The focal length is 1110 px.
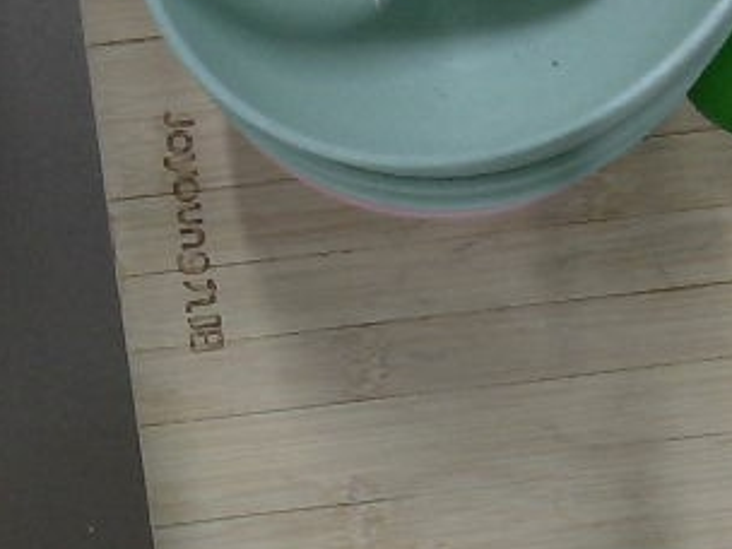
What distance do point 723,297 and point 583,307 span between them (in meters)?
0.041

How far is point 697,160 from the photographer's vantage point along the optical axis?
0.330 meters

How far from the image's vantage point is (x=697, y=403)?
32.9cm

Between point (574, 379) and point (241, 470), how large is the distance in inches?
4.06

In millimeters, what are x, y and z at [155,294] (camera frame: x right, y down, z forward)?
(-62, 6, 332)

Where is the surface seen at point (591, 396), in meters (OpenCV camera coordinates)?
(0.067, 0.036, 0.330)

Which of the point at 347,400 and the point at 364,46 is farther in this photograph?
the point at 347,400

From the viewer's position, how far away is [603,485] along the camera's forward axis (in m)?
0.329

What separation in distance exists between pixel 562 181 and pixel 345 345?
0.352ft

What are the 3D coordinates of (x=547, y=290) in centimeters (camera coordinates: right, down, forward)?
(5.4, 0.5, 33.1)

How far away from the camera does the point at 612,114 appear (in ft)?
0.687

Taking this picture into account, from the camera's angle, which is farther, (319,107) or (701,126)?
(701,126)

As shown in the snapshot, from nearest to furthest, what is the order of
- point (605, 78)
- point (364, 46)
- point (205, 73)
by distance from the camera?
1. point (205, 73)
2. point (605, 78)
3. point (364, 46)

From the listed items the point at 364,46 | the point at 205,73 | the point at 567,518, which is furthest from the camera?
the point at 567,518

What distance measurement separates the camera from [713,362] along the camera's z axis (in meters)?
0.330

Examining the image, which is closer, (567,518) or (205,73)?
(205,73)

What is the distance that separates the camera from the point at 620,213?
33.1 cm

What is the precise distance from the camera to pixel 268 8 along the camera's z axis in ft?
0.877

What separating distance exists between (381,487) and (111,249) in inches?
4.38

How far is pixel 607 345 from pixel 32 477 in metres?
0.183

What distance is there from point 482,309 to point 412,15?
0.094 m

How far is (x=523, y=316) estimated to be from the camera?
330 millimetres

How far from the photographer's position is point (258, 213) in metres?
0.332
